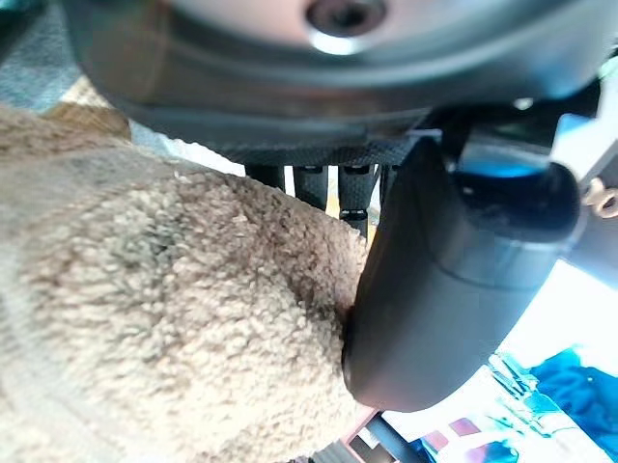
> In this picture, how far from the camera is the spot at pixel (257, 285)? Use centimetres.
7.3 centimetres.
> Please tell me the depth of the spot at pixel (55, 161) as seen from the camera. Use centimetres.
7.5 centimetres.
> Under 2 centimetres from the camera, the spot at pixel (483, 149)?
No.
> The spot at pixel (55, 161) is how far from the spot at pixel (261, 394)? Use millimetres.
81 millimetres.
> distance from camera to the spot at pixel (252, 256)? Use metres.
0.074 metres.
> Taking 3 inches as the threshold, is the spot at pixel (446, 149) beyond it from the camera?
No.
